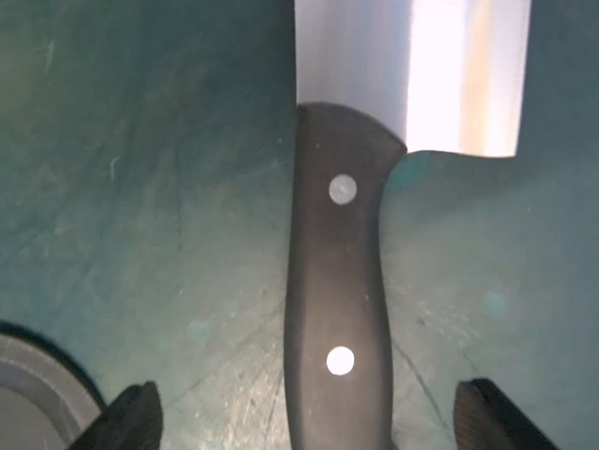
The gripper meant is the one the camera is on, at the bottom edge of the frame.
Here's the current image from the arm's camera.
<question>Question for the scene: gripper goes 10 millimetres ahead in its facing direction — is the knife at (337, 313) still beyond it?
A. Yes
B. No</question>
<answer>A.</answer>
